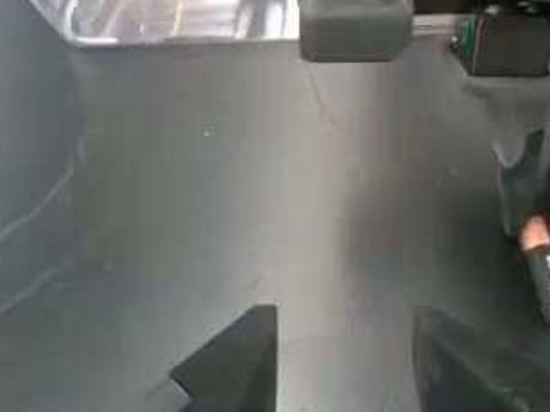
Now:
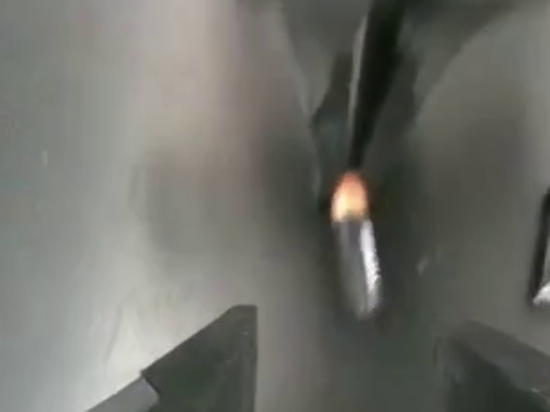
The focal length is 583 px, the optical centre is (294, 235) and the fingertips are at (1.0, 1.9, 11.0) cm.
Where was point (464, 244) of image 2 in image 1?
out of view
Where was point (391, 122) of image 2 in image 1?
out of view
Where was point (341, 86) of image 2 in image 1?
[535, 151]
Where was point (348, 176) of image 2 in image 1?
[536, 218]
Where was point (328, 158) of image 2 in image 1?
[518, 204]
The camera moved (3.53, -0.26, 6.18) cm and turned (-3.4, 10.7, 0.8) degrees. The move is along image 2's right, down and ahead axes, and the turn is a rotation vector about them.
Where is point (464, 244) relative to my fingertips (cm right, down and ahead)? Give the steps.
Match in image 1: out of view, so can't triangulate
Estimated depth ≈ 19.1 cm
Right of the camera = (x - centre x) × depth / focal length = (464 - 294) × 19.1 / 583 = 5.6 cm
Down from the camera = (y - centre y) × depth / focal length = (244 - 235) × 19.1 / 583 = 0.3 cm
Offset = (right, down, depth) - fingertips = (5.6, 0.3, 19.1) - (1.0, 1.9, 11.0) = (4.6, -1.6, 8.1) cm
Would the fingertips close on that exact spot? no
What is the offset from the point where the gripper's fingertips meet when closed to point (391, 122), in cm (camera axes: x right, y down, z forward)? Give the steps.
Match in image 1: out of view, so can't triangulate
Estimated depth ≈ 16.4 cm
Right of the camera = (x - centre x) × depth / focal length = (391 - 294) × 16.4 / 583 = 2.7 cm
Down from the camera = (y - centre y) × depth / focal length = (122 - 235) × 16.4 / 583 = -3.2 cm
Offset = (right, down, depth) - fingertips = (2.7, -3.2, 16.4) - (1.0, 1.9, 11.0) = (1.7, -5.1, 5.4) cm
Would the fingertips close on that exact spot? no
